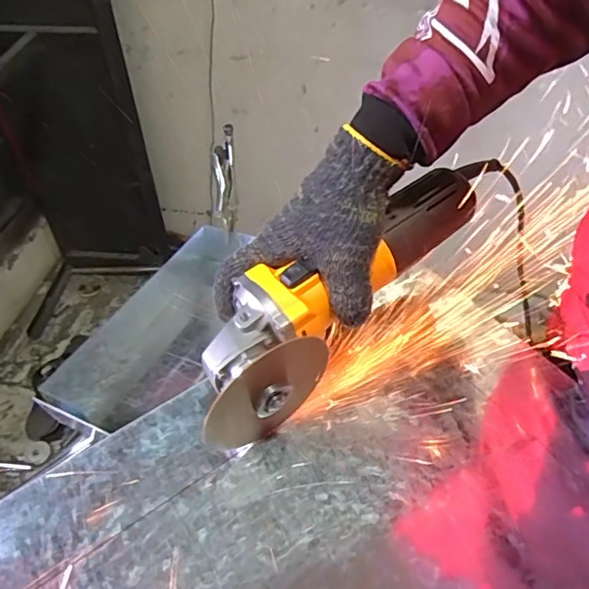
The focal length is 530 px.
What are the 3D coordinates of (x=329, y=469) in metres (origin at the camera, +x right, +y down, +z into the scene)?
(0.026, 0.129, 0.387)

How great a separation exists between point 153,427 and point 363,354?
180 millimetres

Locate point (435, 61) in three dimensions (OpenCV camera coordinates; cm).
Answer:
(9.5, -15.7, 35.5)

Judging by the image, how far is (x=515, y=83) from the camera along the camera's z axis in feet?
1.237

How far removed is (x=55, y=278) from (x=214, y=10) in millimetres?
941

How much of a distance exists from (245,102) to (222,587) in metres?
1.215

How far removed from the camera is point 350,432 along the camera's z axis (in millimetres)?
407

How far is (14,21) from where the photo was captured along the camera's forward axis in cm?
114.5

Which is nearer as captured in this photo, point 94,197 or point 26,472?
point 26,472

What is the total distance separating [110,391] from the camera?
0.732 meters

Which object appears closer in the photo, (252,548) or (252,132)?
(252,548)

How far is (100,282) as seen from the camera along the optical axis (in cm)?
165.4

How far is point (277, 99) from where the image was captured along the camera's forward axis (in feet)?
4.391

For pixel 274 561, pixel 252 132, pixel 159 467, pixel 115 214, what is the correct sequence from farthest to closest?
pixel 115 214 → pixel 252 132 → pixel 159 467 → pixel 274 561

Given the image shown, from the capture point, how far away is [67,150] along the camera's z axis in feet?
4.399

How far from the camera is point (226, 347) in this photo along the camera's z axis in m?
0.367

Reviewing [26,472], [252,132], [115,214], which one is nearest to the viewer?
[26,472]

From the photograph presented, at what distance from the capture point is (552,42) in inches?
14.09

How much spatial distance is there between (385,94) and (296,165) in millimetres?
1117

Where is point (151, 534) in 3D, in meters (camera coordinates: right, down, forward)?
(-0.096, 0.162, 0.357)

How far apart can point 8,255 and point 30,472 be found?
2.063ft

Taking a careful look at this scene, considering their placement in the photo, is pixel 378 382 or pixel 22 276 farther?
pixel 22 276

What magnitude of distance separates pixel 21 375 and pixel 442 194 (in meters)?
1.327
